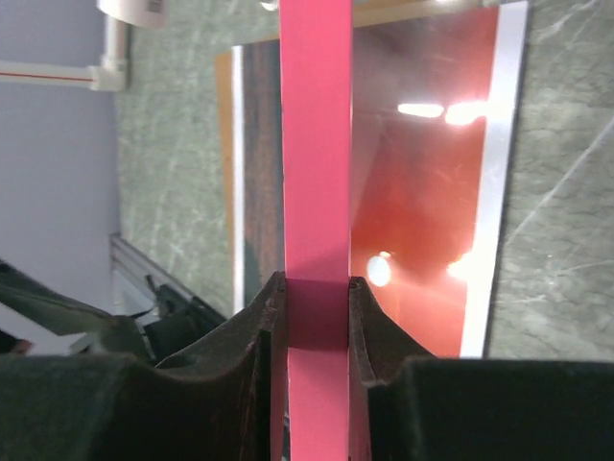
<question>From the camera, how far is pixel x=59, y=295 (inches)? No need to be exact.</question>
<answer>Roughly 11 in.</answer>
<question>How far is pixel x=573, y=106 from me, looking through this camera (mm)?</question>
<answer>Roughly 234 mm.</answer>
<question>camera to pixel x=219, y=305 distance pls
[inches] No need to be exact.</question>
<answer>Roughly 22 in.</answer>
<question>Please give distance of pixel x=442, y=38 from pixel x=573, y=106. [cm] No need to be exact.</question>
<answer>Roughly 10 cm.</answer>
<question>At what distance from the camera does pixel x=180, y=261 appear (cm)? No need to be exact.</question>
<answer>Roughly 63 cm.</answer>
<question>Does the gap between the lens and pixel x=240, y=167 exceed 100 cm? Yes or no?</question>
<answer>No.</answer>
